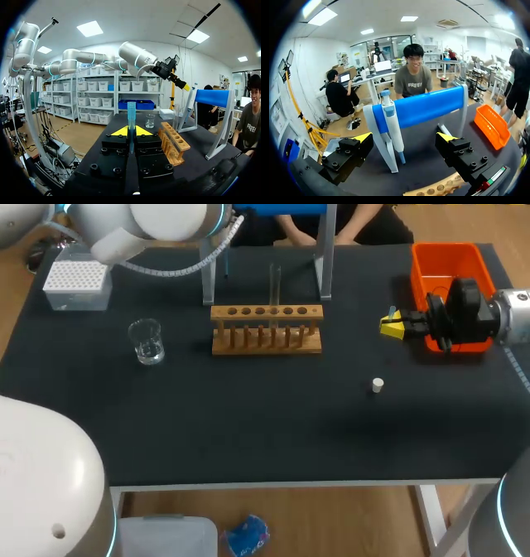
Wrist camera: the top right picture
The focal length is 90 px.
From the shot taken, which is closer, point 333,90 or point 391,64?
point 333,90

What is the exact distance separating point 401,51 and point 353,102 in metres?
4.86

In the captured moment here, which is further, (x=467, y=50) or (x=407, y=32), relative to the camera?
(x=407, y=32)

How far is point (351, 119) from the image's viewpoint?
5.148 ft

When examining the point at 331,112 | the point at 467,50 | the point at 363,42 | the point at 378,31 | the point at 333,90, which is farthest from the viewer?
the point at 363,42

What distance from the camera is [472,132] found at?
344 millimetres

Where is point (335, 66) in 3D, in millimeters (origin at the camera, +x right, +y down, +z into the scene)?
(-2682, -1391, 2384)

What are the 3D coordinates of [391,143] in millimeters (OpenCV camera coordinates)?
(-57, 191, 367)

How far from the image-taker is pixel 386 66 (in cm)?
176.2

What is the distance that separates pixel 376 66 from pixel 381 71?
17.2 centimetres

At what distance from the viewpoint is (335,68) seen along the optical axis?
7.313 feet

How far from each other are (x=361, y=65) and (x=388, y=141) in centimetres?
570.1

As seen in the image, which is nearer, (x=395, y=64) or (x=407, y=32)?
(x=395, y=64)

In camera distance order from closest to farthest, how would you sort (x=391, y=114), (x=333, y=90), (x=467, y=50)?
(x=391, y=114) < (x=333, y=90) < (x=467, y=50)

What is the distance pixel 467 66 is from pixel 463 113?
9.492ft

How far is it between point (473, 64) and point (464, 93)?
302.6 centimetres

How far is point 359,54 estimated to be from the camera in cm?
435.2

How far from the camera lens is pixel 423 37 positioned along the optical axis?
349.0 centimetres

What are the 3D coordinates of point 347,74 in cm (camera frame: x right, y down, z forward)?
(-125.9, -62.6, 155.2)

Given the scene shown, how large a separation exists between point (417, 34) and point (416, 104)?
4760 mm

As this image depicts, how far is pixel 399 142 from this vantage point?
0.18 metres

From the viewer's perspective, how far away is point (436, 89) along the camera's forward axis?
8.058 ft

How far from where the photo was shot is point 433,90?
239.0 cm
